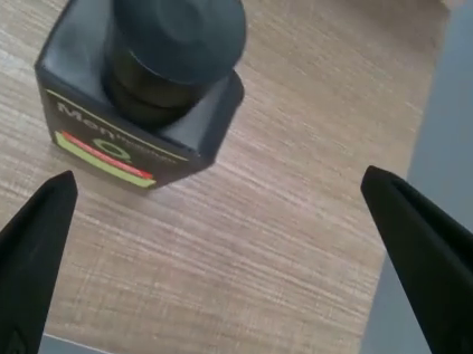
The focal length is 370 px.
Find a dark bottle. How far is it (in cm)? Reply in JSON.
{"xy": [141, 84], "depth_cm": 9.0}
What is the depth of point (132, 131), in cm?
11.9
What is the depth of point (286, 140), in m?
0.24
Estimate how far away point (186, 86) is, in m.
0.09
